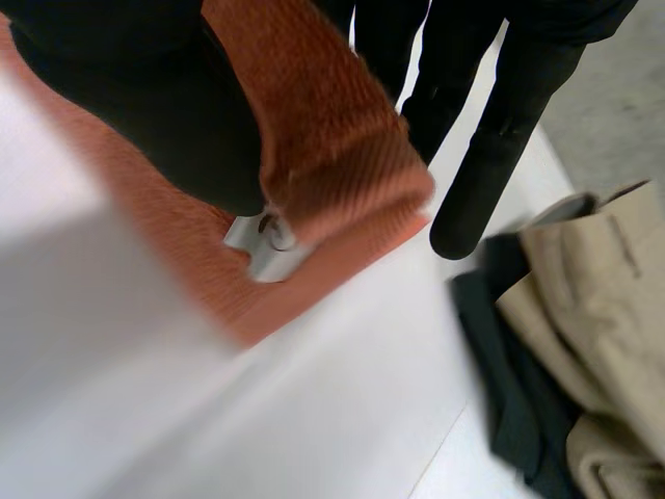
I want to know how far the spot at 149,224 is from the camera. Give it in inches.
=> 8.4 in.
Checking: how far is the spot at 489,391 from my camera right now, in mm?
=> 347 mm.
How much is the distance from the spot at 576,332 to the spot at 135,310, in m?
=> 0.273 m.
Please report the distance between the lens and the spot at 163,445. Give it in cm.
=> 19.1 cm.
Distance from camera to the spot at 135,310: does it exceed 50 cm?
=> No.
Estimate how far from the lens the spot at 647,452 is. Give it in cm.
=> 26.9 cm.
